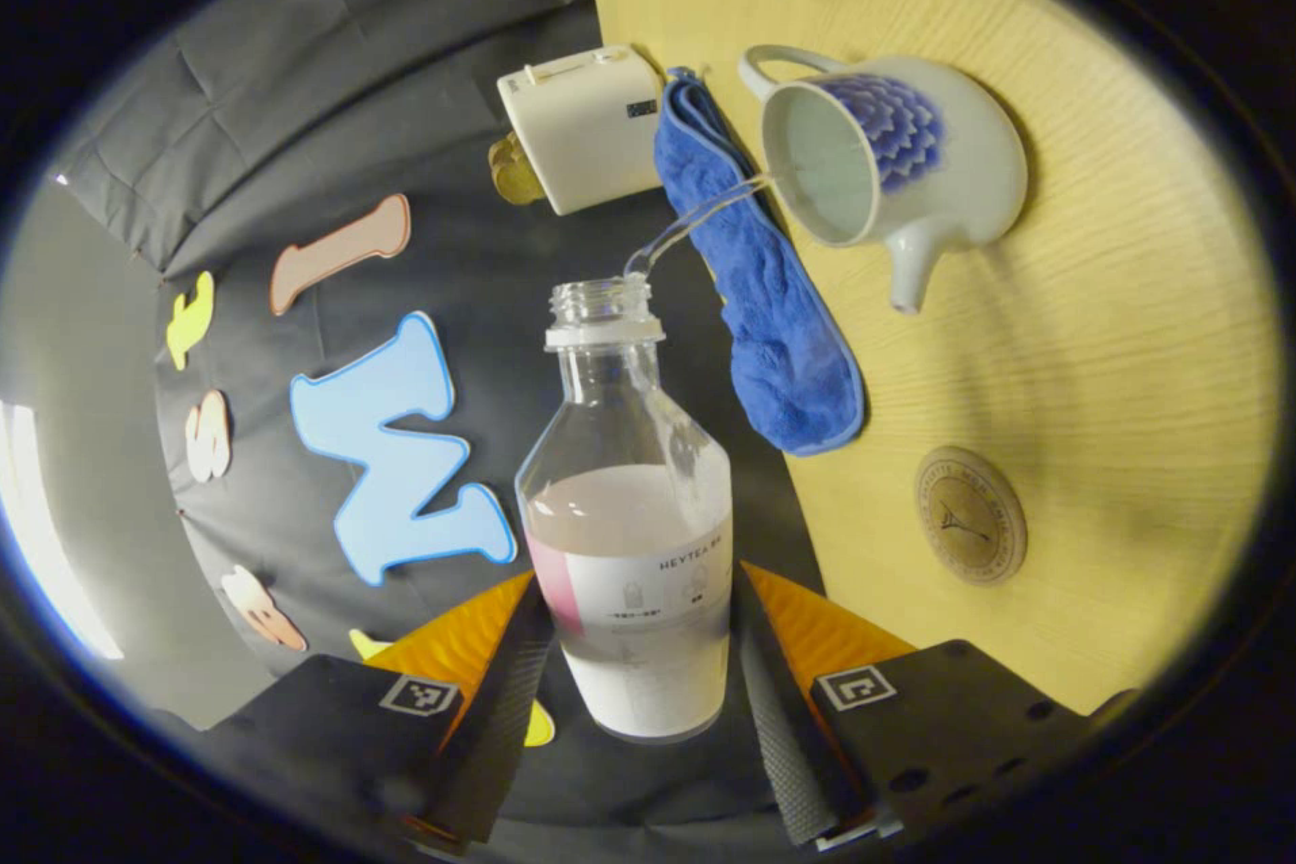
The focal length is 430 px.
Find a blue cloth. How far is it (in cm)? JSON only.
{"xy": [794, 367], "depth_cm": 33.7}
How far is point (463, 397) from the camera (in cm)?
57.9
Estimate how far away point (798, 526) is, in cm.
55.0
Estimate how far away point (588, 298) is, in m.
0.105
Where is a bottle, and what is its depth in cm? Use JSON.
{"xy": [626, 471], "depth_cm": 9.8}
